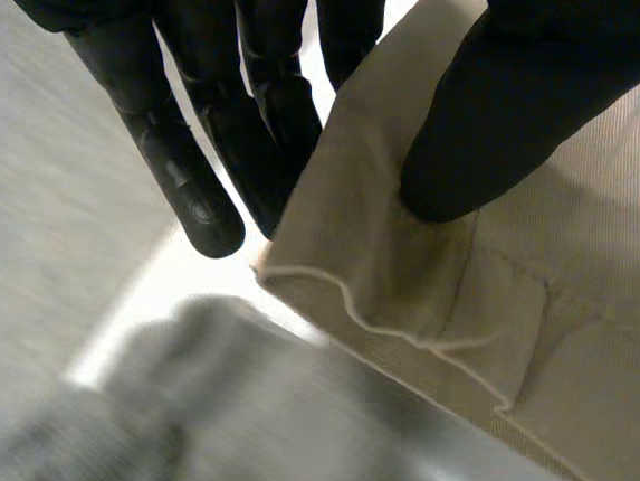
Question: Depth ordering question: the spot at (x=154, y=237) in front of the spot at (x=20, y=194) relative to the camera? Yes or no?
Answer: no

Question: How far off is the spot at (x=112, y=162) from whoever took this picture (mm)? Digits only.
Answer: 624

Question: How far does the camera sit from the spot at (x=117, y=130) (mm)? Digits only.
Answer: 623

